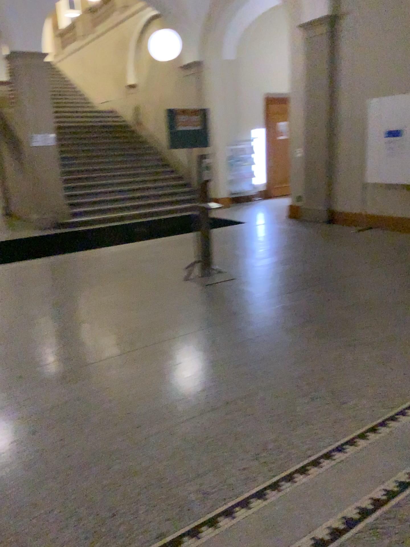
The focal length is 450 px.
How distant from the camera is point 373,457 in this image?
2012 mm

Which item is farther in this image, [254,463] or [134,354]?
[134,354]

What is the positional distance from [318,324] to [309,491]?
1.87 m

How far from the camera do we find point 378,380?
2.72m

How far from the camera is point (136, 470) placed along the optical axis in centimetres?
207

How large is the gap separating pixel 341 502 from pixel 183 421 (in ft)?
3.01

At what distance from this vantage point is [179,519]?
1770 millimetres

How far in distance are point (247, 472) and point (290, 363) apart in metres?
1.11

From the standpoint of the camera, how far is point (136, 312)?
414 cm

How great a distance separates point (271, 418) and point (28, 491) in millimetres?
1212

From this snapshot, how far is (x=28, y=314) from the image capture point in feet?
13.9

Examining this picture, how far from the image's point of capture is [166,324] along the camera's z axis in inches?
149

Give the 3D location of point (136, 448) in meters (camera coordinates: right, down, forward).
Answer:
(-0.33, 0.89, 2.22)

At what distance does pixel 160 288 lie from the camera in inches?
188

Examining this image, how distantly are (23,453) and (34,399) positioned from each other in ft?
1.72

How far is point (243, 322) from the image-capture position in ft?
12.3

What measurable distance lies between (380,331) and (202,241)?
2.20m

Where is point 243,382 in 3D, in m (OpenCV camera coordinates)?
(0.24, 0.71, 2.80)

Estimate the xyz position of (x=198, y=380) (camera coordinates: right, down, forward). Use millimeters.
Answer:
(-34, 707, 2846)
